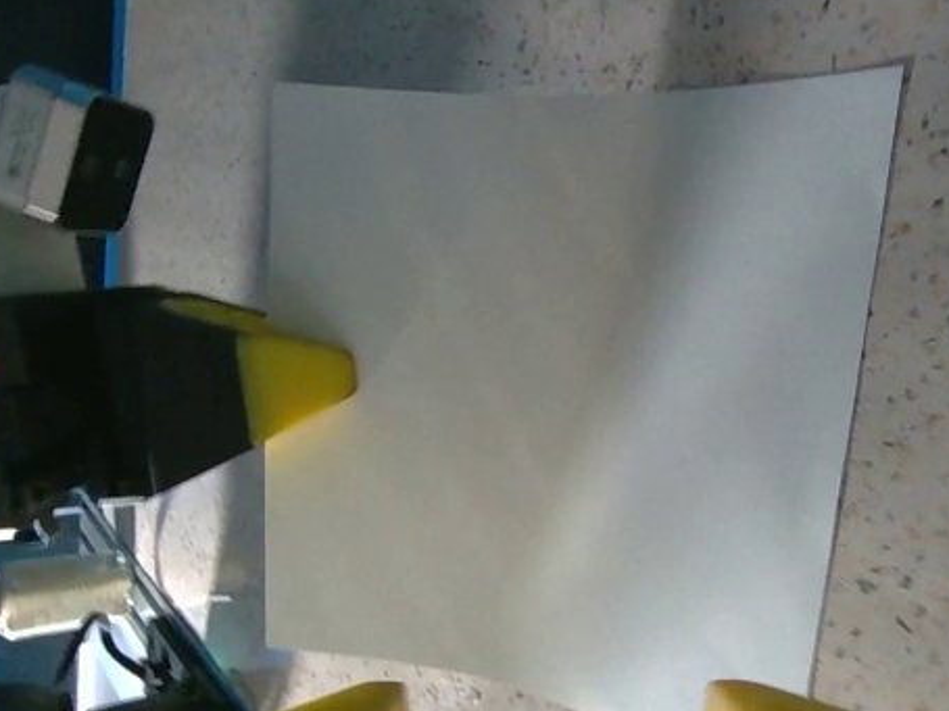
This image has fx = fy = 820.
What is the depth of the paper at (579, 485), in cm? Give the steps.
Real size ≈ 19.6 cm
Edges: (576, 708), (585, 97)
Size in the image = sqrt((585 - 576)^2 + (708 - 97)^2) = 611 px
Depth = focal length * real size / size in the image = 820 * 19.6 / 611 = 26.3 cm
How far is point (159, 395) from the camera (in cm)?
24.3
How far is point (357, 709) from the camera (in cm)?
8.2
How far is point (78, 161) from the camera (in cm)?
23.9
